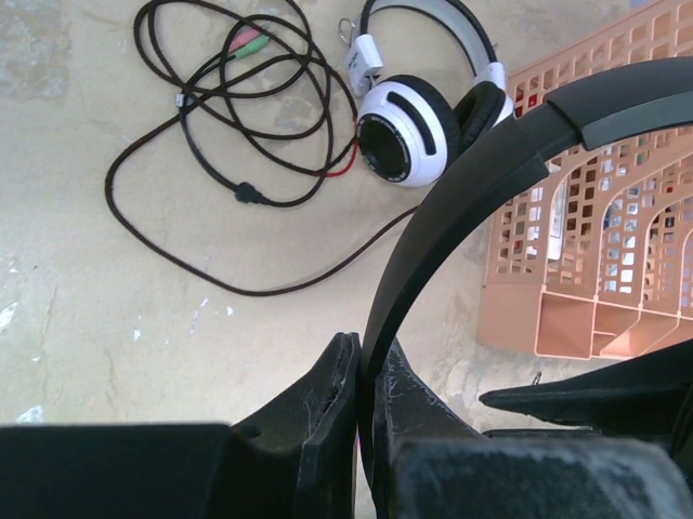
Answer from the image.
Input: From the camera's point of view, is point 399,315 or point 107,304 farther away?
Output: point 107,304
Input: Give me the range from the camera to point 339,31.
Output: Roughly 0.454m.
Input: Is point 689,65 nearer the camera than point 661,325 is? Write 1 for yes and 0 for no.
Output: 1
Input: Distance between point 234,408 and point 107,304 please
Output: They're about 0.131m apart.
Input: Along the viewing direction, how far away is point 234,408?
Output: 0.406m, roughly.
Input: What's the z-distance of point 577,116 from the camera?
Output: 0.076m.
